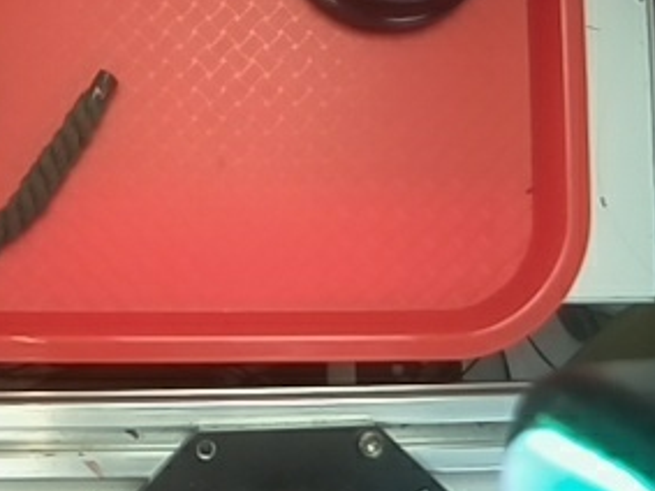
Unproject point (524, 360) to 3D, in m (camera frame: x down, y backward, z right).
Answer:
(0.045, -0.314, 0.078)

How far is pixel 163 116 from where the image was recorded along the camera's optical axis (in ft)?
0.964

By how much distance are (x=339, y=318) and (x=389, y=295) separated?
0.023 meters

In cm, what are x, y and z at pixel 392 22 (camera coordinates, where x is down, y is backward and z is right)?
(-8.6, -29.8, 2.6)

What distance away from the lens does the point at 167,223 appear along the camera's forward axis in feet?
0.962

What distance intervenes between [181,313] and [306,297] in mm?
49

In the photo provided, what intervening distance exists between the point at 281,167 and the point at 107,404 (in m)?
0.112

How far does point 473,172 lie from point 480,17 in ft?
0.208

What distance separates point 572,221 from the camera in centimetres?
30.9

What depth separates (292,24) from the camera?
30.3 cm

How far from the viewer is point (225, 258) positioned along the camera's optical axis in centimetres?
29.7

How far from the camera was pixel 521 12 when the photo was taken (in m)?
0.318

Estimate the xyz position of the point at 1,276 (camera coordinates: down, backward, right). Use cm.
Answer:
(1.3, -28.2, -12.5)

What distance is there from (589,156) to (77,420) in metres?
0.222

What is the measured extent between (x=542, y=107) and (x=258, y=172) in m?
0.117

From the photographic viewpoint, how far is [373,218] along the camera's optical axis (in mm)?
307

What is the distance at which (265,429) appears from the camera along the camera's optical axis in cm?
27.9

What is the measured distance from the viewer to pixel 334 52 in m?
0.305
